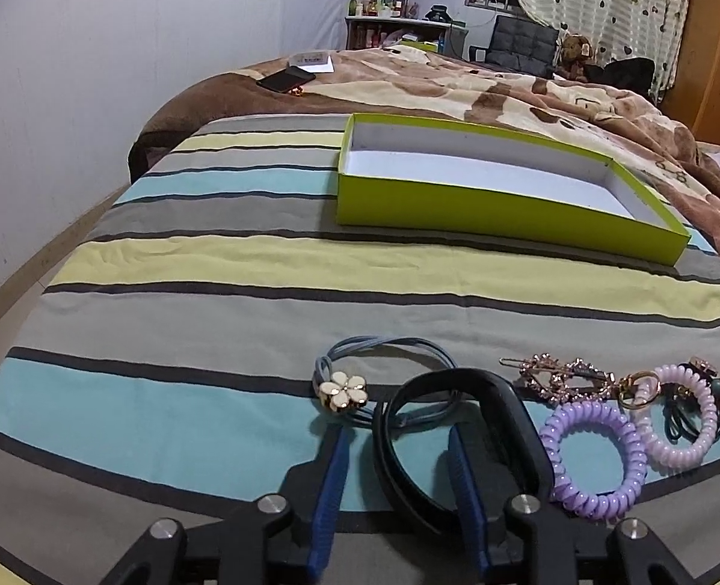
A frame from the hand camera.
what is distance between the open box @ 492,213 and the spot at pixel 498,28
Use inches. Just the number.
Answer: 103.5
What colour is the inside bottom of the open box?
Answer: White
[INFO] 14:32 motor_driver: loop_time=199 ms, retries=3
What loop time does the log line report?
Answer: The log line reports a loop time of 199 ms.
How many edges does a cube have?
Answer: Twelve edges
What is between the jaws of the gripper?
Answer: A black wristband-like loop
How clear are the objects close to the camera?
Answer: The nearby objects are fairly sharp and evenly lit.
